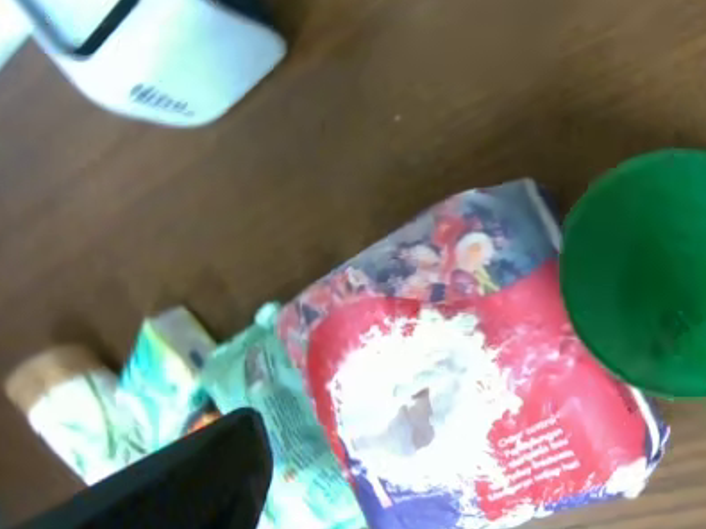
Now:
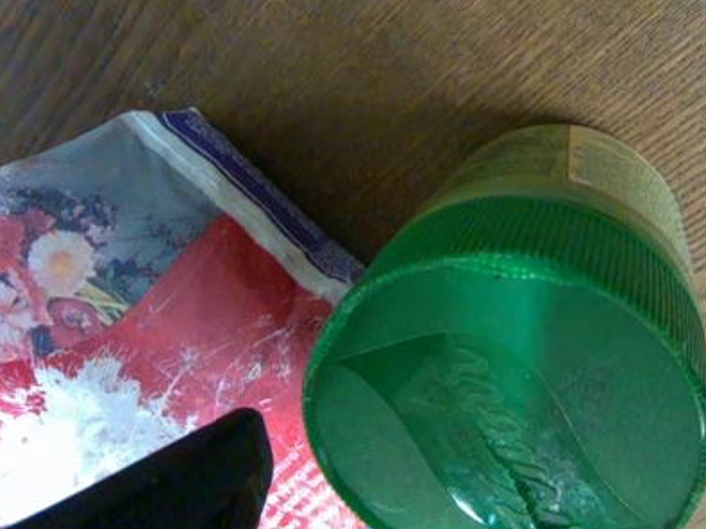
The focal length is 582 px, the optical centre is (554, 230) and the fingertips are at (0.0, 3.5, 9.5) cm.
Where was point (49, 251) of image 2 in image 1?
[472, 241]
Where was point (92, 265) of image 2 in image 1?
[489, 257]
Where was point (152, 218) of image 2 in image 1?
[529, 244]
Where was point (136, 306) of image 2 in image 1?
[503, 290]
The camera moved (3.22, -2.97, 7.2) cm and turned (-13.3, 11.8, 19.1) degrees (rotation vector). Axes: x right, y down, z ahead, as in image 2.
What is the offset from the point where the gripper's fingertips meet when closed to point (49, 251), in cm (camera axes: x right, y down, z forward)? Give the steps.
Match in image 1: (472, 241)
Lens distortion: small
Corrected for the turn = (472, 241) rotated by (13.3, -11.8, -19.1) degrees = (329, 153)
Shift in x = 329 - 49 = 280 px
Pixels from centre = 329 - 554 = -225 px
Depth = (focal length * move right - pixels from centre * move ahead) / shift = (582 * 3.22 - (-225) * 7.2) / 280 = (1874.04 - (-1620)) / 280 = 3494.04 / 280 = 12.5 cm
Right of the camera ≈ -11.0 cm
Down from the camera ≈ 0.5 cm
From the fingertips = (right, down, depth) - fingertips = (-11.0, 0.5, 12.5) - (0.0, 3.5, 9.5) = (-11.0, -3.0, 3.0) cm
Is that point where the fingertips would close? no
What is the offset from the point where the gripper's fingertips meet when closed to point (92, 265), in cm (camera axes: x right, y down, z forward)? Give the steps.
Match in image 1: (489, 257)
Lens distortion: small
Corrected for the turn = (489, 257) rotated by (13.3, -11.8, -19.1) degrees = (353, 163)
Shift in x = 353 - 92 = 261 px
Pixels from centre = 353 - 554 = -201 px
Depth = (focal length * move right - pixels from centre * move ahead) / shift = (582 * 3.22 - (-201) * 7.2) / 261 = (1874.04 - (-1447.2)) / 261 = 3321.24 / 261 = 12.7 cm
Right of the camera = (x - centre x) * depth / focal length = (92 - 554) * 12.7 / 582 = -10.1 cm
Down from the camera = (y - centre y) * depth / focal length = (265 - 230) * 12.7 / 582 = 0.8 cm
From the fingertips = (right, down, depth) - fingertips = (-10.1, 0.8, 12.7) - (0.0, 3.5, 9.5) = (-10.1, -2.7, 3.2) cm
Is that point where the fingertips would close? no
